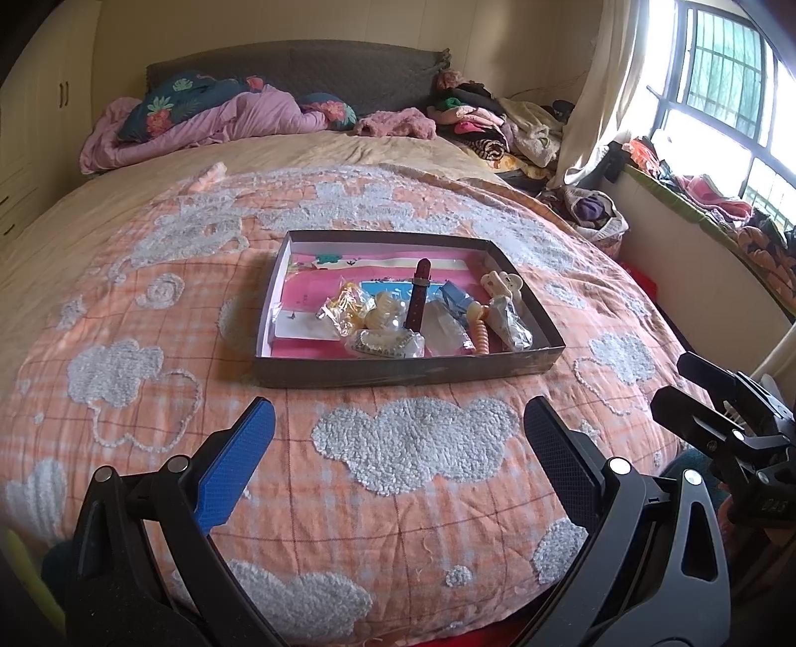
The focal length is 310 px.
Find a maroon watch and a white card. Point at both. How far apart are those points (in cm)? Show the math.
Maroon watch: at (417, 298), depth: about 27.8 cm
White card: at (303, 328), depth: about 29.0 cm
Offset across the image: about 11.3 cm
Depth offset = 29.0 - 27.8 = 1.2 cm
Straight-line distance = sqrt(offset across the image^2 + depth offset^2) = sqrt(11.3^2 + 1.2^2) = 11.4 cm
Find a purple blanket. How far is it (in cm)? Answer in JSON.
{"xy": [224, 119], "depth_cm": 103.4}
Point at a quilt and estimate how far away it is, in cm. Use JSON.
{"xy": [413, 448], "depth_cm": 23.2}
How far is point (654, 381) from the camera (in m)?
0.321
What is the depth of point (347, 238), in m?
0.407
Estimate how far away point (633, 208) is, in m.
1.349
